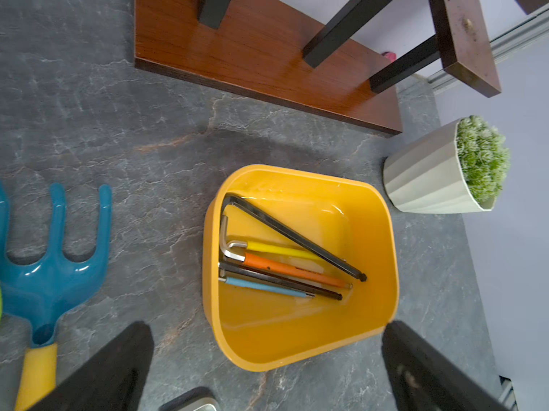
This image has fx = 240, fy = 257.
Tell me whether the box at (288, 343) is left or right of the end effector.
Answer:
Right.
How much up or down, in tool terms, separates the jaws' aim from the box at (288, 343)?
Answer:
Down 12.7 cm.
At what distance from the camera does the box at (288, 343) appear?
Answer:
Around 22.6 cm.
